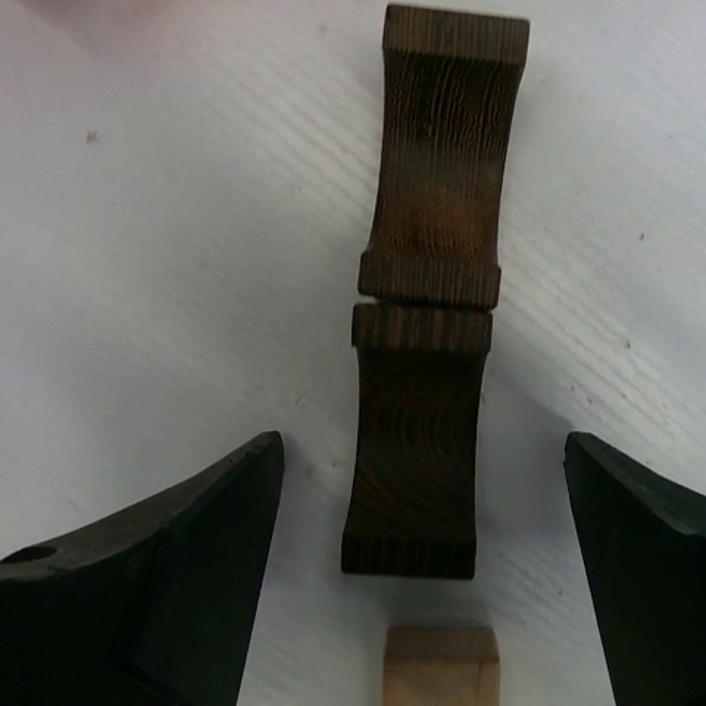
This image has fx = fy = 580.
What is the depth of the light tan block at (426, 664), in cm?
14.6
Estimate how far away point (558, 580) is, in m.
0.153
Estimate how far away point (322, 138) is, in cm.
14.6
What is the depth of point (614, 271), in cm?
14.9
